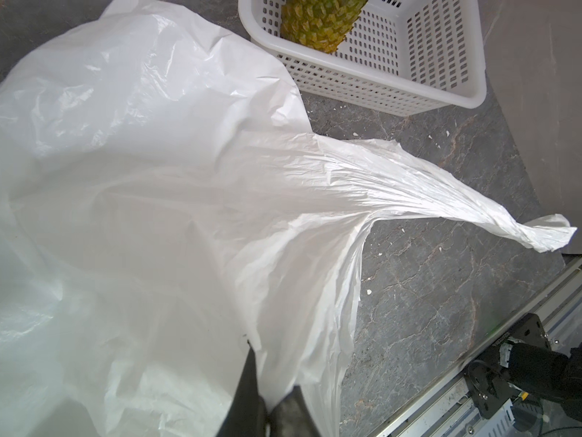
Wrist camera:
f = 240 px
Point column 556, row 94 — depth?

20.8 in

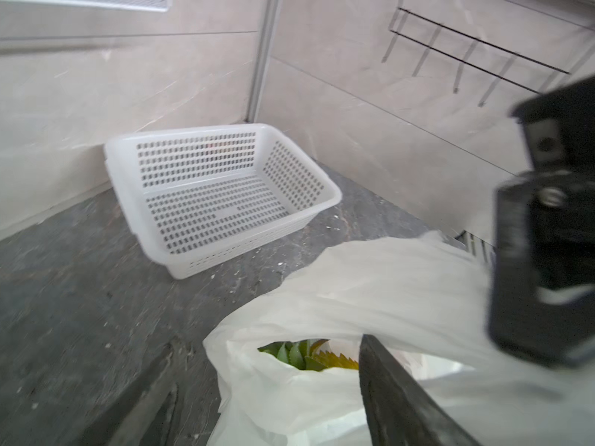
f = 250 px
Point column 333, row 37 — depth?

24.5 in

